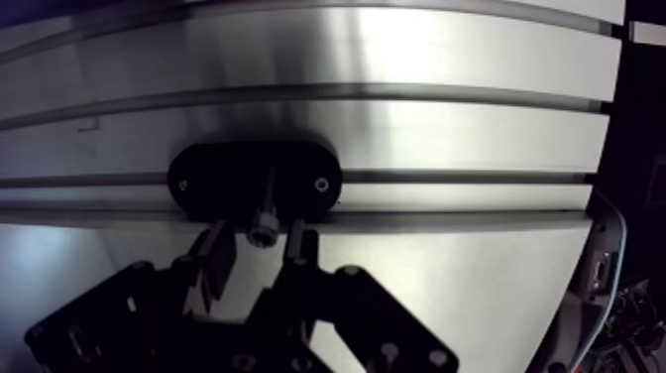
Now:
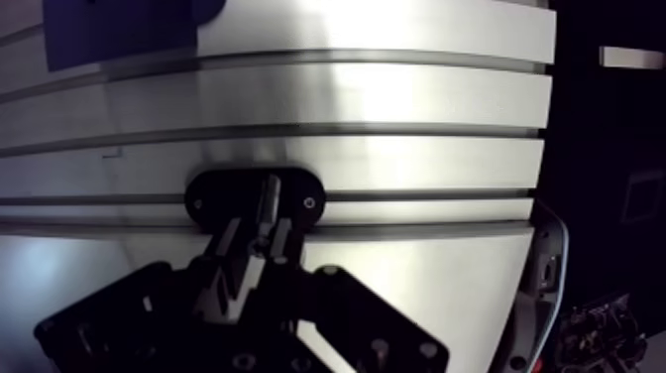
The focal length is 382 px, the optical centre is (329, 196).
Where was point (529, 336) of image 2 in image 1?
[573, 343]
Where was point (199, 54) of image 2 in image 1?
[189, 0]
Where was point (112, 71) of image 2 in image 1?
[87, 27]
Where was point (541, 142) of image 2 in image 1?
[606, 118]
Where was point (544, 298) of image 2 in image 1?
[595, 301]
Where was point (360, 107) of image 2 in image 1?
[387, 65]
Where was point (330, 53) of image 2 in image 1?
out of view
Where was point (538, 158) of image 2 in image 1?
[602, 137]
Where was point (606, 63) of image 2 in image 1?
[635, 39]
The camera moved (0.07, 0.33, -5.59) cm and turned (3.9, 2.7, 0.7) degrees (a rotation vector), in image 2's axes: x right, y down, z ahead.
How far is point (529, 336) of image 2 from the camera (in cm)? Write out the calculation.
Same point in image 1: (573, 343)
Lens distortion: too large to triangulate
Depth: about 31.3 cm
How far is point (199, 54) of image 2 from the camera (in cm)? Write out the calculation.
Same point in image 1: (189, 0)
Lens distortion: too large to triangulate
Depth: about 23.2 cm
